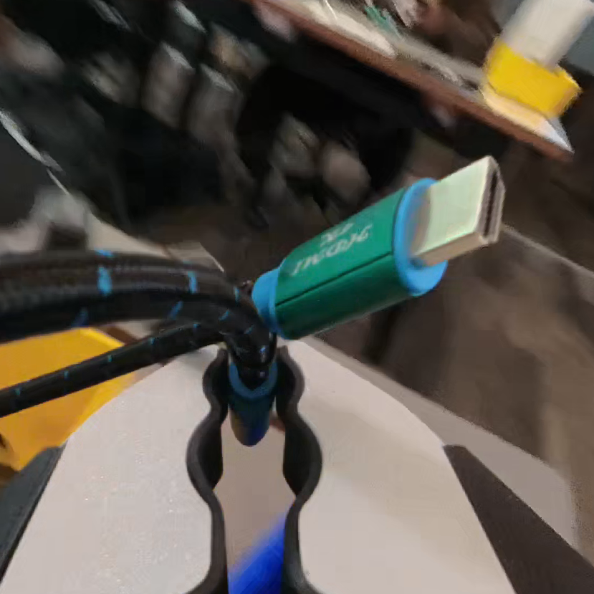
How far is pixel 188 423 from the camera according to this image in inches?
3.80

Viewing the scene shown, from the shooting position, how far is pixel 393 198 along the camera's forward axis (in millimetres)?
98

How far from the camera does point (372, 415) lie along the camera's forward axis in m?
0.10

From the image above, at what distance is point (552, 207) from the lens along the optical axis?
4538 millimetres

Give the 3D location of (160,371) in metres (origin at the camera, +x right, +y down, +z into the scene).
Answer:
(-0.027, 0.016, 0.112)

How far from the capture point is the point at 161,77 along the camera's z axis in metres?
2.97

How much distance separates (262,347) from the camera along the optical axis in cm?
10.6

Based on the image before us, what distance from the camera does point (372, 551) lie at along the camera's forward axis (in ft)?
0.24

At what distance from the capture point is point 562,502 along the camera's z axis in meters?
0.64

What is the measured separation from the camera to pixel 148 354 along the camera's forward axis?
112mm
